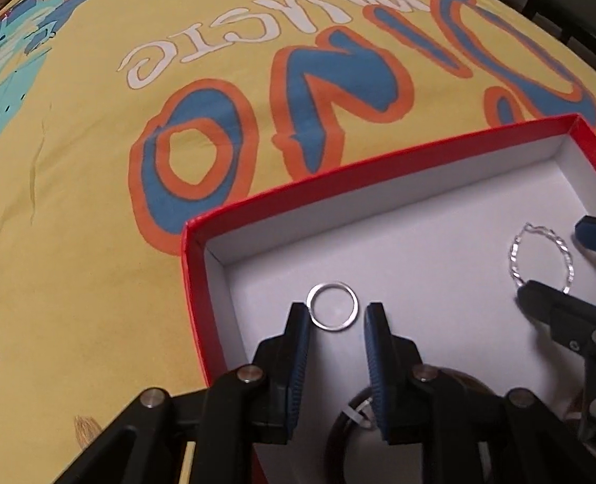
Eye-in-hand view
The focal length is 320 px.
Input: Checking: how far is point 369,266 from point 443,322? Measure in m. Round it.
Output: ~0.04 m.
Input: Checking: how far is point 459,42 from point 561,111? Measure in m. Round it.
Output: ~0.10 m.
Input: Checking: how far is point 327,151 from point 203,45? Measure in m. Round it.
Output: ~0.16 m.
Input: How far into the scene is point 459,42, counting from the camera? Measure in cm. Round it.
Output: ~20 cm.
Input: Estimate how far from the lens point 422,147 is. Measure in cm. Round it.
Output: ~11 cm.
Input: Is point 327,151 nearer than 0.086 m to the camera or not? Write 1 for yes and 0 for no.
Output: 0
